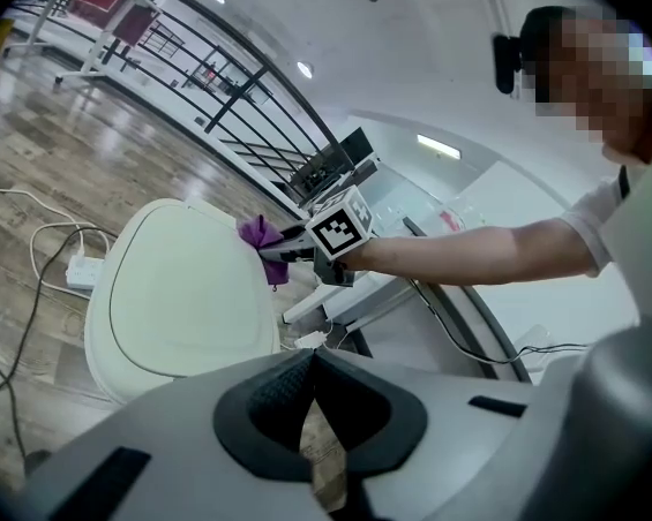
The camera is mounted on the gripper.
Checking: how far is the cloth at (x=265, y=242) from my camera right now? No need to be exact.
The camera is 12 in from the cloth at (x=265, y=242).
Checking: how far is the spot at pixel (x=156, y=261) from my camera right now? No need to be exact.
The camera is 5 in from the spot at pixel (x=156, y=261).
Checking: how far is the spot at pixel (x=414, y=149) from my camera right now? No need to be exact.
The camera is 134 in from the spot at pixel (x=414, y=149).
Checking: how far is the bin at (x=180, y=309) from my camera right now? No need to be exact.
The camera is 5 in from the bin at (x=180, y=309).
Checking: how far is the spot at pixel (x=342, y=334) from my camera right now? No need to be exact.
The camera is 49 in from the spot at pixel (x=342, y=334).
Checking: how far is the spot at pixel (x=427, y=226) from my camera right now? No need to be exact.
The camera is 43 in from the spot at pixel (x=427, y=226).
